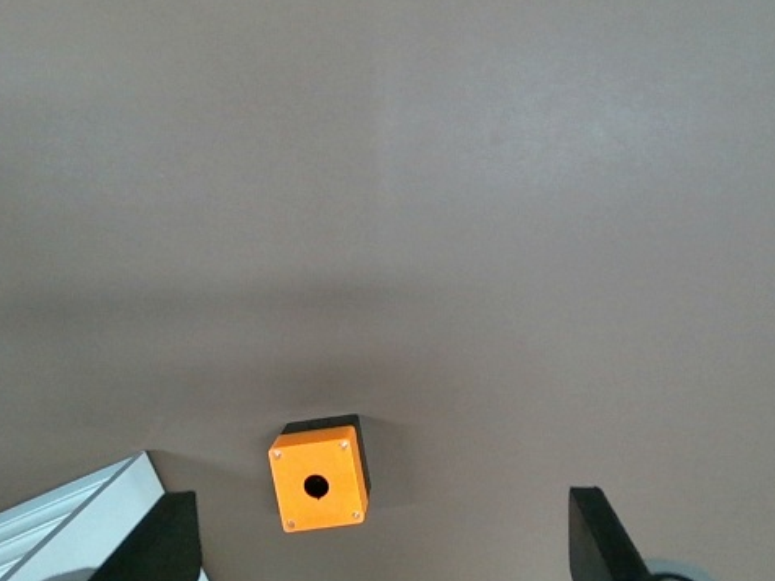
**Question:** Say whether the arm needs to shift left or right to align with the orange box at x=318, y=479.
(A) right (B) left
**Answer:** (B)

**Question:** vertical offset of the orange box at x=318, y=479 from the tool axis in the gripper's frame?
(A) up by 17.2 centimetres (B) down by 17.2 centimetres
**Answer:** (B)

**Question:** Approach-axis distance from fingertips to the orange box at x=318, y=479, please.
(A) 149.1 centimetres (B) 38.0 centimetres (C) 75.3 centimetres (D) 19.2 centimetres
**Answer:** (B)

